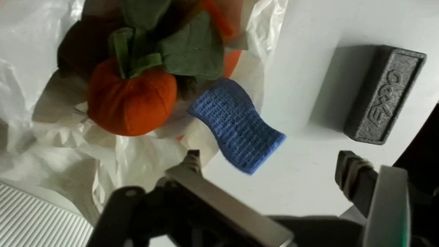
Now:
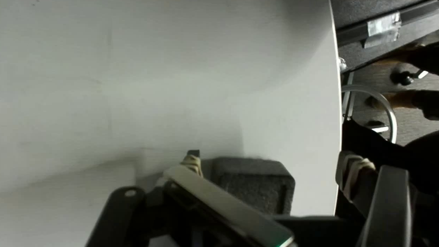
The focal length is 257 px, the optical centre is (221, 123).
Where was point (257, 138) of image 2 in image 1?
[420, 45]
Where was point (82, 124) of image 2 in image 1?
[343, 17]
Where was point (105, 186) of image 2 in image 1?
[337, 55]
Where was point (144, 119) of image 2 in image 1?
[372, 22]
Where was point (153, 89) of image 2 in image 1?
[383, 5]
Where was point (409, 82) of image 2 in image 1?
out of view
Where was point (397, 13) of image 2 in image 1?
out of view
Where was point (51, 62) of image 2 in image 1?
out of view
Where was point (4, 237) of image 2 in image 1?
[281, 72]
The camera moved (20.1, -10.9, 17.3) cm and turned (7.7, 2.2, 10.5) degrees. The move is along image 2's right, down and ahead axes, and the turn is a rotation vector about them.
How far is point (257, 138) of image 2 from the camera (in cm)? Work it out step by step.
Same point in image 1: (420, 45)
Lens distortion: small
Without the rotation = (420, 45) rotated by (-7.7, -2.2, -10.5) degrees = (384, 51)
Parallax in x = 384 - 257 = 127 px
Pixels from centre = 384 - 221 = 163 px
Depth = (focal length · move right - pixels from centre · move ahead) / parallax = (257 · 20.1 - 163 · 17.3) / 127 = (5165.7 - 2819.9) / 127 = 2345.8 / 127 = 18.5 cm
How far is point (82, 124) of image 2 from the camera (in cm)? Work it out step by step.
Same point in image 1: (343, 17)
Lens distortion: small
Without the rotation = (343, 17) rotated by (-7.7, -2.2, -10.5) degrees = (309, 39)
Parallax in x = 309 - 82 = 227 px
Pixels from centre = 309 - 221 = 88 px
Depth = (focal length · move right - pixels from centre · move ahead) / parallax = (257 · 20.1 - 88 · 17.3) / 227 = (5165.7 - 1522.4) / 227 = 3643.3 / 227 = 16.0 cm
